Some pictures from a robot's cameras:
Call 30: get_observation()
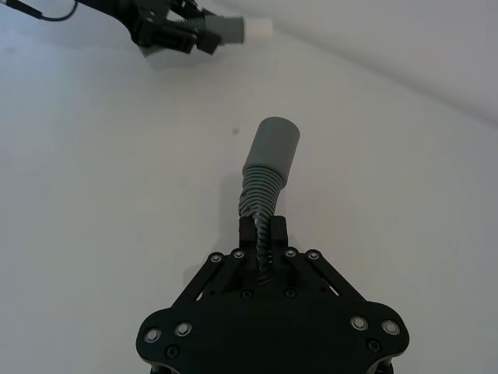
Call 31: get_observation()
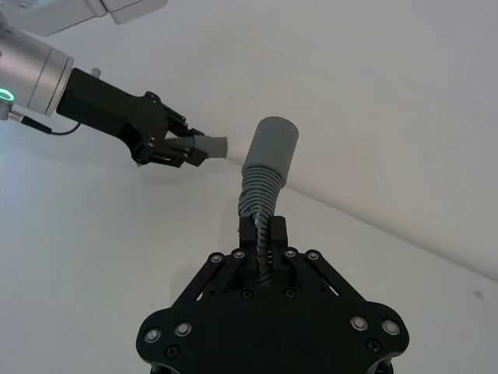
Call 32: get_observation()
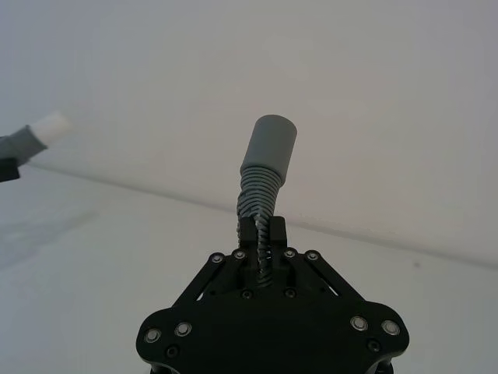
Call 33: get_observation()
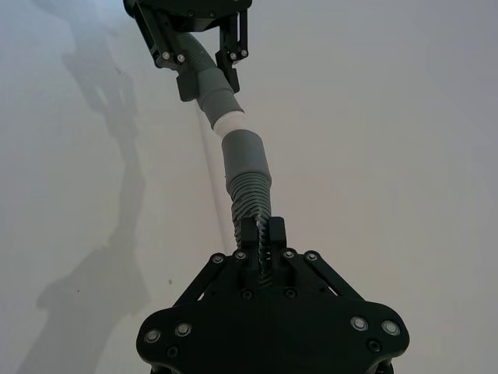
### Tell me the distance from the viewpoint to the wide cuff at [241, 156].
approximately 18.8 cm

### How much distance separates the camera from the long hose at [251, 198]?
approximately 17.7 cm

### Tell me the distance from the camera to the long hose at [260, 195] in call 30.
approximately 17.5 cm

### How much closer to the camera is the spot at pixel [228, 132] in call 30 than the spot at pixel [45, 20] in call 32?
15.3 cm

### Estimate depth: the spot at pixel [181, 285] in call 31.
approximately 27.4 cm

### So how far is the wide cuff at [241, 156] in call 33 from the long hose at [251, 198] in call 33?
approximately 2.8 cm

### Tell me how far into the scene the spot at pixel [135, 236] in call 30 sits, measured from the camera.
approximately 22.0 cm

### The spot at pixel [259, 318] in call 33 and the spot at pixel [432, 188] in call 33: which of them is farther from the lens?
the spot at pixel [432, 188] in call 33

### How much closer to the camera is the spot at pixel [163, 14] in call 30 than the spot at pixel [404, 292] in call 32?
12.5 cm

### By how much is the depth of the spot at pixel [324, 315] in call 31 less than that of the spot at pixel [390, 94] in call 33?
36.2 cm

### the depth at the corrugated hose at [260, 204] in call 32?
approximately 16.9 cm

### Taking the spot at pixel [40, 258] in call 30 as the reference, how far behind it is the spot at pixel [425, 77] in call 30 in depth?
approximately 9.6 cm

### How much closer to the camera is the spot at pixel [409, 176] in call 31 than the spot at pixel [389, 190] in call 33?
10.8 cm

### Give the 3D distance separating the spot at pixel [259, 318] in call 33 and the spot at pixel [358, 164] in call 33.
approximately 38.5 cm

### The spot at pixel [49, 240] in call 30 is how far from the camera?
approximately 21.5 cm

